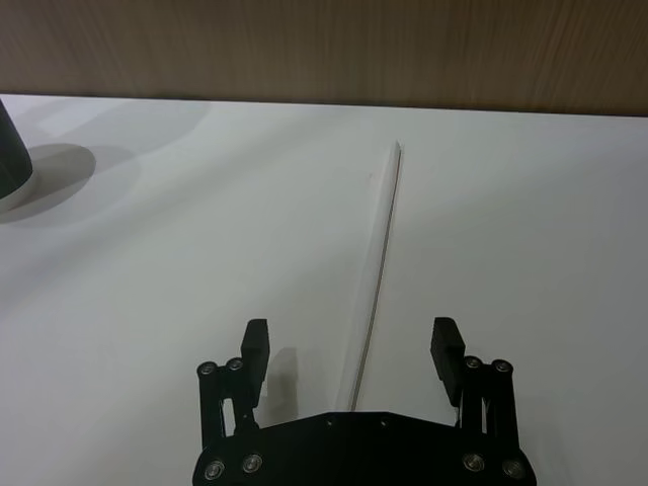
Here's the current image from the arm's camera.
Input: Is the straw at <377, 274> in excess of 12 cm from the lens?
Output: yes
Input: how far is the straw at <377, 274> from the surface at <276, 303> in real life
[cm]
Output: 5.8
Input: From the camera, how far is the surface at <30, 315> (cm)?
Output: 21.4
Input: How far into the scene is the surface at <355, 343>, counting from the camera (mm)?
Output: 196
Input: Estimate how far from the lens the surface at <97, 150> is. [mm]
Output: 315
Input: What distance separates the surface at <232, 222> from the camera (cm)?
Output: 25.7
